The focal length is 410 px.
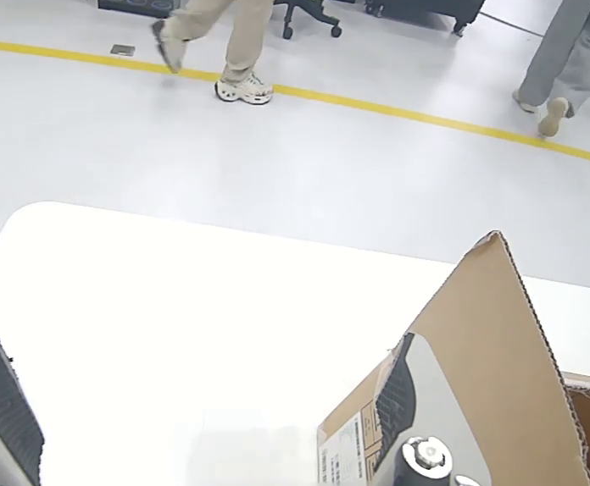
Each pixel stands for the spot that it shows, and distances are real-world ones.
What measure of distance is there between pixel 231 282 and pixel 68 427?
0.25 meters

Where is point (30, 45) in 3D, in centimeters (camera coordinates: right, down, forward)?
(-131.3, -102.3, 196.2)

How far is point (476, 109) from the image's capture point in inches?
103.09

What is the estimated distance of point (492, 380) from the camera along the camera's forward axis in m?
0.19

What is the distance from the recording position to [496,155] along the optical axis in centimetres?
230.3

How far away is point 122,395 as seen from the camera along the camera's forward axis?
0.36 m

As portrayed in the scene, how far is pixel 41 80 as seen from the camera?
177.4cm

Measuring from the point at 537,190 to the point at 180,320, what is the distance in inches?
84.90

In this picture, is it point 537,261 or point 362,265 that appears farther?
point 537,261

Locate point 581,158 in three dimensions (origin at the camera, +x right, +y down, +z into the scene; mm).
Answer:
(1514, -436, 2561)

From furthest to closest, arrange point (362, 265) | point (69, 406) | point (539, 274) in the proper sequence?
point (539, 274), point (362, 265), point (69, 406)

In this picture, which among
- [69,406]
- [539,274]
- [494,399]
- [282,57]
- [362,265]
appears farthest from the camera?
[282,57]

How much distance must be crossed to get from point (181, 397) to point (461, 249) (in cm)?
152.5

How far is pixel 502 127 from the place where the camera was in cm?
255.1

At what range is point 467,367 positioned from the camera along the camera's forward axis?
0.21 meters

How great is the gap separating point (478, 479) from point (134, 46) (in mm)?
2523

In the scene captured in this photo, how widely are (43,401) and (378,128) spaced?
2.08 meters

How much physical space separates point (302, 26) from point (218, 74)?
94.0cm

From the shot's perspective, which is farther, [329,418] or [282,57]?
[282,57]

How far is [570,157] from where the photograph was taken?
2.54 m

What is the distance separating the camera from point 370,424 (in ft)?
0.98

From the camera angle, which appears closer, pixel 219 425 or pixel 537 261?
pixel 219 425

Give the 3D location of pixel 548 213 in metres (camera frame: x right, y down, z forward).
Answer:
(1.107, -0.116, 2.070)
